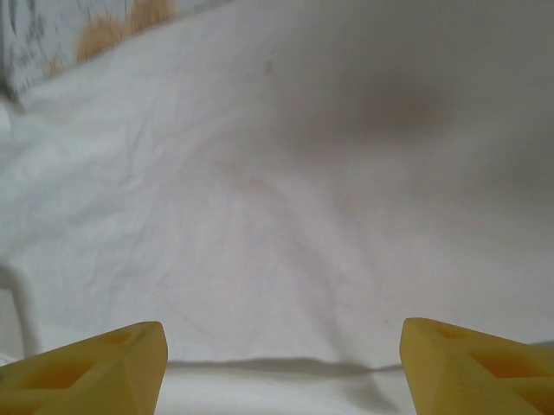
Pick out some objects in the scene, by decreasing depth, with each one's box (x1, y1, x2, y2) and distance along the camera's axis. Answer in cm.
1. white plastic object: [0, 99, 11, 132]; 24.2 cm
2. white sheet: [0, 0, 554, 368]; 17.0 cm

